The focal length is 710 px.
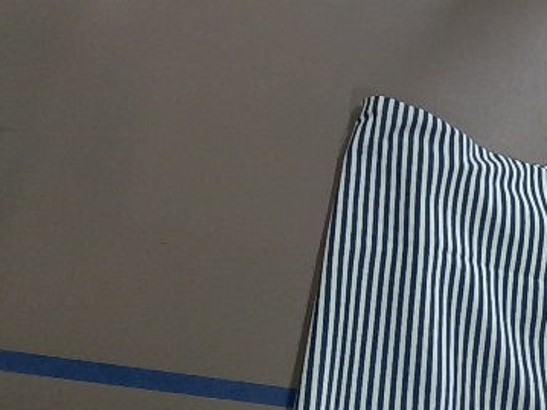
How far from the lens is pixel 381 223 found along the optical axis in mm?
414

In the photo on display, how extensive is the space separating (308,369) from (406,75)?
0.193 m

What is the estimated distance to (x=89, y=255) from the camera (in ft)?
1.277

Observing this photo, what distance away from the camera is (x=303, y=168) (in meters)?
0.420

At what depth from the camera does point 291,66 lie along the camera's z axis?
0.436m

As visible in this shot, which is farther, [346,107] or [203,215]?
[346,107]

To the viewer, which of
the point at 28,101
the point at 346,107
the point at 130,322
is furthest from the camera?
the point at 346,107

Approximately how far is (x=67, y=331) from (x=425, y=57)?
270 mm

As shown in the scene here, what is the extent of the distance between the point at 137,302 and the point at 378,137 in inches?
6.64

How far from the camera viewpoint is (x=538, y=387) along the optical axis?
0.400m

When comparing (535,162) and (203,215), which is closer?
(203,215)

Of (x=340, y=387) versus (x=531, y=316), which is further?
(x=531, y=316)

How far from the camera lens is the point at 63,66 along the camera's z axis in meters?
0.415

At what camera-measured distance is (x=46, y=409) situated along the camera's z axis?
36.6 cm

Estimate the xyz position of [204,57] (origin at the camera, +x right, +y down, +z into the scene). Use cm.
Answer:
(-4.1, -8.9, 42.9)

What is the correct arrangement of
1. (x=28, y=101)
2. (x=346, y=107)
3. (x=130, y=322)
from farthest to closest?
(x=346, y=107)
(x=28, y=101)
(x=130, y=322)

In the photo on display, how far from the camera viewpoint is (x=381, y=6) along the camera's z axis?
45.7cm

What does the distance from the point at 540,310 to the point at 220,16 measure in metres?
0.264

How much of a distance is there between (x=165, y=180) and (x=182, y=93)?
54mm

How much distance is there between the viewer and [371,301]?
1.316 ft

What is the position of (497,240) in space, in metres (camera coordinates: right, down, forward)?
(0.135, 0.021, 0.420)

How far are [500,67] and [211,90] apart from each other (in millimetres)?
192

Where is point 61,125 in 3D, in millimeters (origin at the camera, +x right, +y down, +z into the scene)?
(-118, -45, 406)
